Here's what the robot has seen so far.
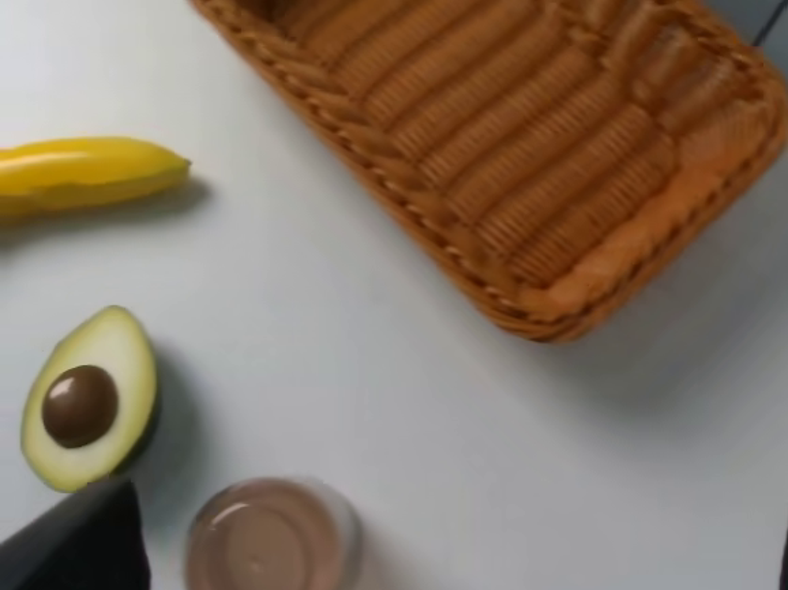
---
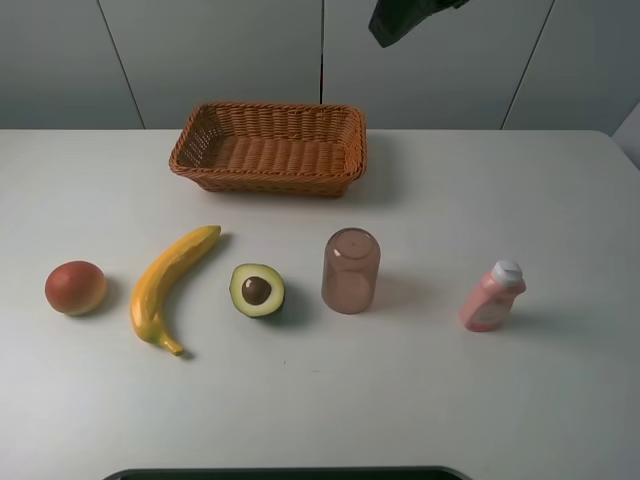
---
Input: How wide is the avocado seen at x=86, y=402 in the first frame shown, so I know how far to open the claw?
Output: Edge to edge, the avocado seen at x=86, y=402 in the first frame shown spans 7.5 cm.
